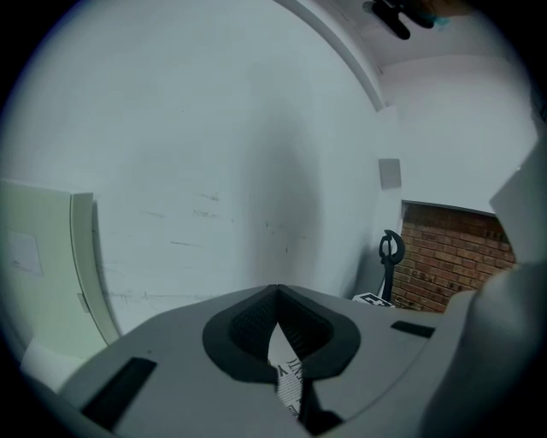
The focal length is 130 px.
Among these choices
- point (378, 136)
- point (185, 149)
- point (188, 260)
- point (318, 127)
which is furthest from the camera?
point (378, 136)

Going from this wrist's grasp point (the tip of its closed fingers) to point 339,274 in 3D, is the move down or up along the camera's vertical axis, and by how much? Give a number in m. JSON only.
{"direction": "down", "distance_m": 0.204}

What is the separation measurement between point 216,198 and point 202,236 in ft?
0.24

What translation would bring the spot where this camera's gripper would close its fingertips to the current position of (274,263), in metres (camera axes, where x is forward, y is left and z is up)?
(0.209, 0.009, -0.057)

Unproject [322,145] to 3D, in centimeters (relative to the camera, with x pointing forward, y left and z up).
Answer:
(36.1, -15.0, 23.6)

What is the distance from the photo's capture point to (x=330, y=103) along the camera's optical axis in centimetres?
36.5

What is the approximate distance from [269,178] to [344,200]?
13.37 inches

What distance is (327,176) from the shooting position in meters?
0.39

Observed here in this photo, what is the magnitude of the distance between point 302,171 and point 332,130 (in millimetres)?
232

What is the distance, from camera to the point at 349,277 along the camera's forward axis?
641 mm

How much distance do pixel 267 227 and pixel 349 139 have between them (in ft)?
1.72

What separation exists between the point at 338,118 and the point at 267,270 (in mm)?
592

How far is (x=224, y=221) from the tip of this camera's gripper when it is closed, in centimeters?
17.3

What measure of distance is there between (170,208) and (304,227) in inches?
12.50

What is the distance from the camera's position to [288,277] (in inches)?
13.96

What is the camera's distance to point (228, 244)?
248 millimetres

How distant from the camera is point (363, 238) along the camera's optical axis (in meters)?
0.66

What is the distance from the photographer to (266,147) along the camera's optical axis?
0.26 m

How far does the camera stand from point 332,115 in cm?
37.6

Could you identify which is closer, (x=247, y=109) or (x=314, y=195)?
(x=247, y=109)

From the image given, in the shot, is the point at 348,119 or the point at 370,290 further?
the point at 370,290

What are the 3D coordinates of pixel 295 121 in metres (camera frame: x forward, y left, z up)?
(0.293, -0.053, 0.260)

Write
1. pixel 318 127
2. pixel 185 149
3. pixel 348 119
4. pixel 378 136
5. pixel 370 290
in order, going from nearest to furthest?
pixel 185 149 → pixel 318 127 → pixel 348 119 → pixel 378 136 → pixel 370 290

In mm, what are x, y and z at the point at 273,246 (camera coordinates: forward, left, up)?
(309, 5, -66)

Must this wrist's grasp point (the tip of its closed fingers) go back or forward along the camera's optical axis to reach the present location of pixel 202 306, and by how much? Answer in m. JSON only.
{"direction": "back", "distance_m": 0.044}

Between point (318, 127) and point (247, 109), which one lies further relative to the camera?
point (318, 127)

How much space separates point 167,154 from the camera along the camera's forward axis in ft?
0.55
